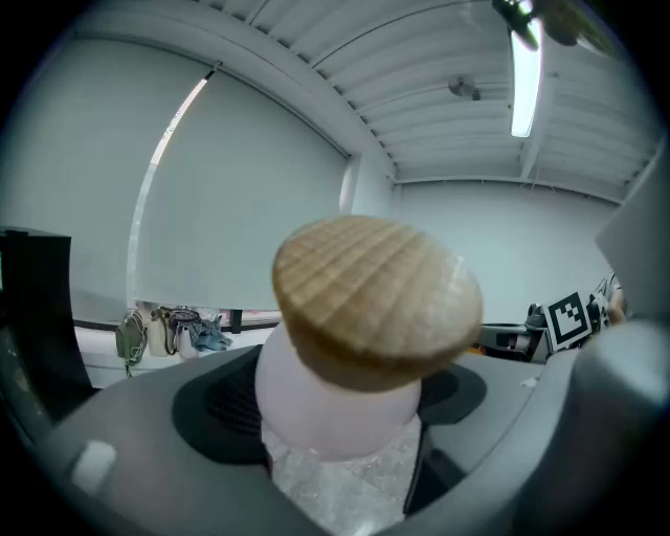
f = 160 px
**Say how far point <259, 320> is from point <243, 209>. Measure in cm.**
106.9 centimeters

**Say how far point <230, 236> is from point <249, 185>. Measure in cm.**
42.4 centimeters

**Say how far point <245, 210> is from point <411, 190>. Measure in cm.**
241.6 centimeters

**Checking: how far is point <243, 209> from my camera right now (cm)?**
108.8 centimeters

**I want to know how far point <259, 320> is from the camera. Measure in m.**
1.475 meters

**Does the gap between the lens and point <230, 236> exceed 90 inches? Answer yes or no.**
no

